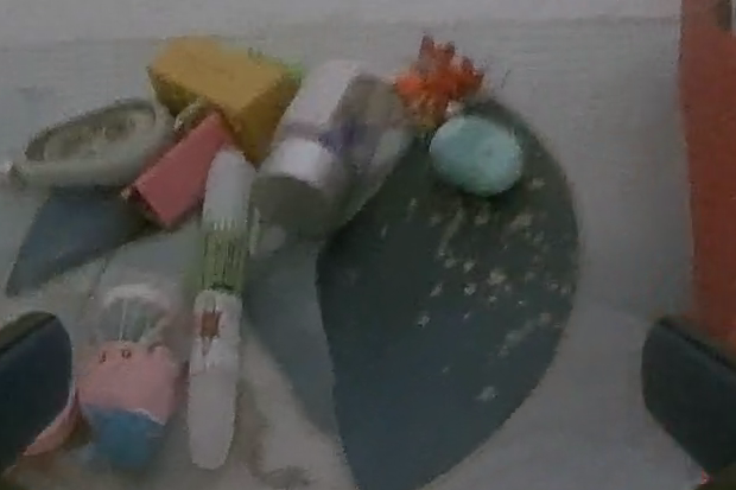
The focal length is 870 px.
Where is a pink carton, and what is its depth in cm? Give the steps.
Position in the image: (181, 184)
Edge pixels: (147, 210), (228, 135)
Size in the image = √((228 − 147)² + (210 − 135)²) = 110 px
Real size ≈ 4.6 cm
Depth = focal length × real size / size in the image = 870 × 4.6 / 110 = 36.4 cm
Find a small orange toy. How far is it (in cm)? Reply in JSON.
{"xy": [441, 72], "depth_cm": 36.5}
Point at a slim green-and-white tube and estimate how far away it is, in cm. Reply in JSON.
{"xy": [223, 258], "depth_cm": 32.2}
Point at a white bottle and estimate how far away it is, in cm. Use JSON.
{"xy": [329, 153], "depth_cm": 31.7}
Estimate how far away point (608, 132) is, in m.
0.35
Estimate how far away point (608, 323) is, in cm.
28.4
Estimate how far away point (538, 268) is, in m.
0.30
